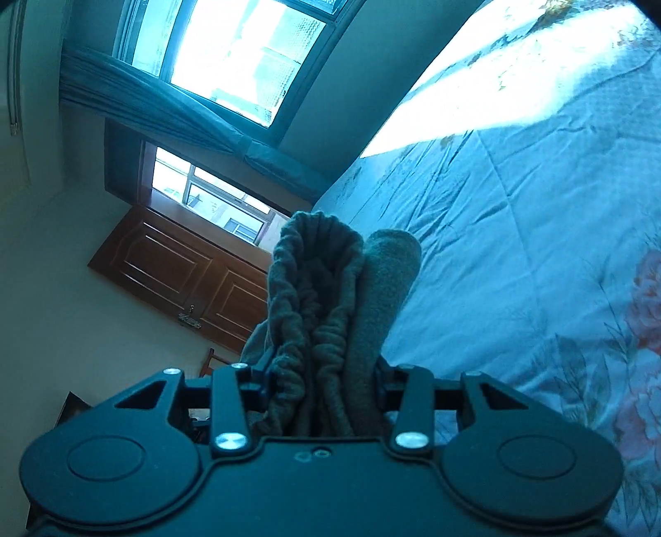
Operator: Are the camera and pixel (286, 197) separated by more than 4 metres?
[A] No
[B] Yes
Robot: [A] No
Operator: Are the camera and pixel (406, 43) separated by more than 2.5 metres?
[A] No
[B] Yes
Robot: [A] No
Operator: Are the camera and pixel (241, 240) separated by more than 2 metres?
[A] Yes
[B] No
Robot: [A] Yes
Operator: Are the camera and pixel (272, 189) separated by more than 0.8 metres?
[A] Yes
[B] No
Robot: [A] Yes
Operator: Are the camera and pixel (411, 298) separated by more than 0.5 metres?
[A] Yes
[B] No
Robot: [B] No
